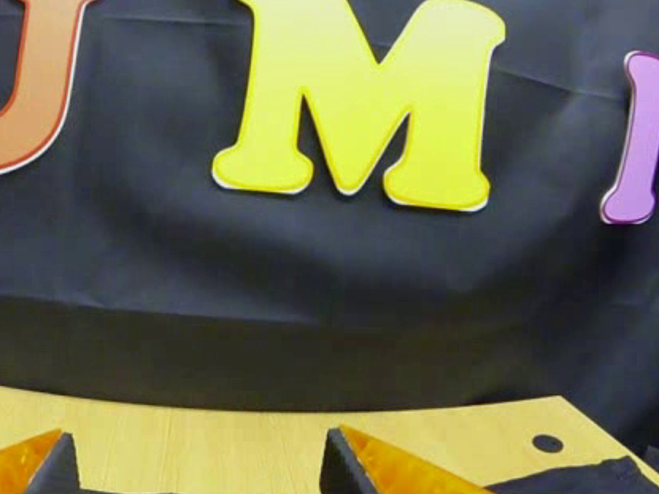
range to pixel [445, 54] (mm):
581
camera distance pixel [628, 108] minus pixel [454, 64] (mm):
89
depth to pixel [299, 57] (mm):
537
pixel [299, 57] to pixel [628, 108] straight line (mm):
529
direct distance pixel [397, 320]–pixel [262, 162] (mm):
286
